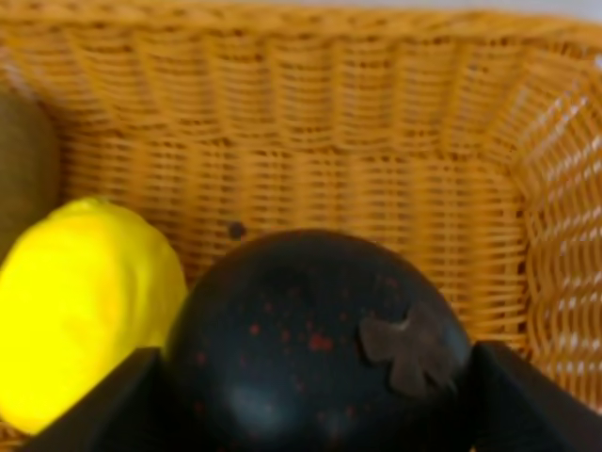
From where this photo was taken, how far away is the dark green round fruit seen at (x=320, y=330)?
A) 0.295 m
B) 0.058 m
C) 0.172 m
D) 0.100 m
D

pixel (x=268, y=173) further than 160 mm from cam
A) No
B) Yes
B

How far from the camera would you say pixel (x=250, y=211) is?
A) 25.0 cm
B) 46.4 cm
A

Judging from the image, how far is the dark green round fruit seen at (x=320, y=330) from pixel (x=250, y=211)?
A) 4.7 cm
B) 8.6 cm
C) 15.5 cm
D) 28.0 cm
C

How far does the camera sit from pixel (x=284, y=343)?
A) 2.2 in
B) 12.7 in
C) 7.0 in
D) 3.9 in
D

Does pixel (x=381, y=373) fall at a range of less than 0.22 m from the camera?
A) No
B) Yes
B

